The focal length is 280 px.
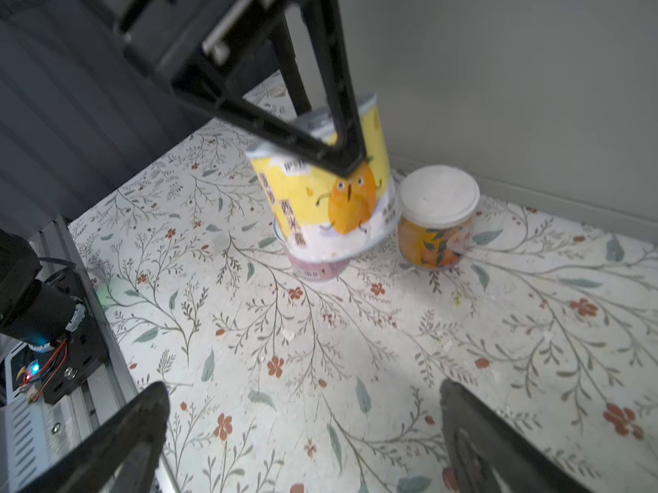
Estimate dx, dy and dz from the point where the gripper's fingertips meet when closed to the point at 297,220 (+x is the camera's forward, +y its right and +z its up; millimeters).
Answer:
(44, -8, 61)

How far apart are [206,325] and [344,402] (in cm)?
17.0

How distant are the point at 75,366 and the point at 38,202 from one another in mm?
399

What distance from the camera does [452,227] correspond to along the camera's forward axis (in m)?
0.24

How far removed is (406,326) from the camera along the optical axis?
0.858 feet

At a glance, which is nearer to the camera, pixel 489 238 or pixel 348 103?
pixel 348 103

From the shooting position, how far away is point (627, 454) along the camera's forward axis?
0.19 metres

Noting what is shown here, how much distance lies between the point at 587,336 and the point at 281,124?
274mm

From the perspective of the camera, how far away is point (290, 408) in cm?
24.0

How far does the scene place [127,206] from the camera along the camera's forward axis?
486 mm

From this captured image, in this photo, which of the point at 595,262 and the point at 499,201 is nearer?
the point at 595,262

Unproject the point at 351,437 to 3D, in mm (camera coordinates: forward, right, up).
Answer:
(220, 16, -139)

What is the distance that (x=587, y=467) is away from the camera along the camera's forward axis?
0.19 m

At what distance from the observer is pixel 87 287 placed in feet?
1.25

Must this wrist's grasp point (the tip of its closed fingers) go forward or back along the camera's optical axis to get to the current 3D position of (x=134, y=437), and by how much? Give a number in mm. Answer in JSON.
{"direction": "back", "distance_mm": 22}

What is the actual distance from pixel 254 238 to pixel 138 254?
7.60 inches

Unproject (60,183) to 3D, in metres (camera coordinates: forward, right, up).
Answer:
(0.507, -0.537, 0.118)

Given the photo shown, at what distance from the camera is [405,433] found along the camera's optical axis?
0.708 ft

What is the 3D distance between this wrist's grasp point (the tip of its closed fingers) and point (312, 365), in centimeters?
17.1

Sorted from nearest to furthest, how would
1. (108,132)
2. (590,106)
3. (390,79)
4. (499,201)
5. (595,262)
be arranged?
(590,106)
(595,262)
(390,79)
(499,201)
(108,132)

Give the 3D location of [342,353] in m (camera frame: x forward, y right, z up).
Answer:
(0.258, 0.011, -0.092)

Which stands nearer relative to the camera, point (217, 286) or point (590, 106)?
point (590, 106)

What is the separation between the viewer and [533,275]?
0.875 ft

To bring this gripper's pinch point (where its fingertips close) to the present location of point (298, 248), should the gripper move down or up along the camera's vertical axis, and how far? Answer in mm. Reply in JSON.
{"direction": "up", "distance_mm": 47}

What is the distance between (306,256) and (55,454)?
33.0 cm

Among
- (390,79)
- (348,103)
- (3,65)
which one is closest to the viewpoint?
(348,103)

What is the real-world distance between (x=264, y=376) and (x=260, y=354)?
2.1 centimetres
